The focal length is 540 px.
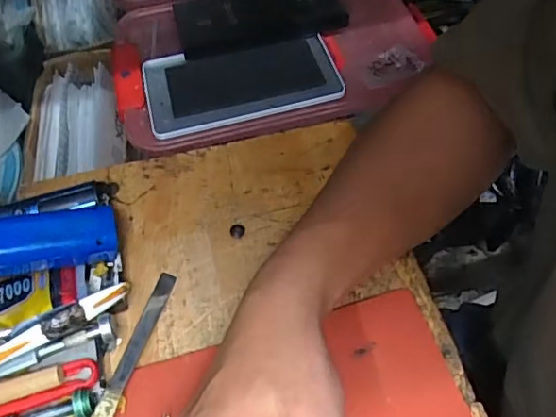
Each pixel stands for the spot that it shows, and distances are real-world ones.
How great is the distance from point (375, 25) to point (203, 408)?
0.427m

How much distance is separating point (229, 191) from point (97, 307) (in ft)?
0.433

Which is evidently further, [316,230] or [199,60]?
[199,60]

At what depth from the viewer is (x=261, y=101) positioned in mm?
491

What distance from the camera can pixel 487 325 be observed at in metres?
0.496

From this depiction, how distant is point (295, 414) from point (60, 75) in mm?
495

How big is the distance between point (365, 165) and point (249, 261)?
0.107 meters

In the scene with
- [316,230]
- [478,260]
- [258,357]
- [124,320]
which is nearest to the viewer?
[258,357]

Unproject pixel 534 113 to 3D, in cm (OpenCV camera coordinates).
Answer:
(15.8, -6.0, 34.3)

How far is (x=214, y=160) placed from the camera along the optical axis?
43.4 centimetres

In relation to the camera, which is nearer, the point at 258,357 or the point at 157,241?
the point at 258,357

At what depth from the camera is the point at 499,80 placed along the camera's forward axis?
337 millimetres

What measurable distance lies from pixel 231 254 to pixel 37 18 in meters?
0.454

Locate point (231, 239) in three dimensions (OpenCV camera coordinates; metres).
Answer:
(-0.035, 0.021, 0.402)

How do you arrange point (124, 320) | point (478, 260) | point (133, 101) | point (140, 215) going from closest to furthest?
1. point (124, 320)
2. point (140, 215)
3. point (133, 101)
4. point (478, 260)

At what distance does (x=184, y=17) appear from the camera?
56.0cm

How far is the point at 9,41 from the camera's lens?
0.645 m

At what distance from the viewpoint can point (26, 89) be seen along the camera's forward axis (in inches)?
25.26

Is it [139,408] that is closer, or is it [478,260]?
[139,408]

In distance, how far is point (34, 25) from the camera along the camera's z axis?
2.121 feet

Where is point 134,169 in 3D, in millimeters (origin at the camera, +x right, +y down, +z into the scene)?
(-117, -32, 432)

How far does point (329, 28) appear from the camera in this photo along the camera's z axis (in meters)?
0.536

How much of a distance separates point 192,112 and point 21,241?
0.202 m
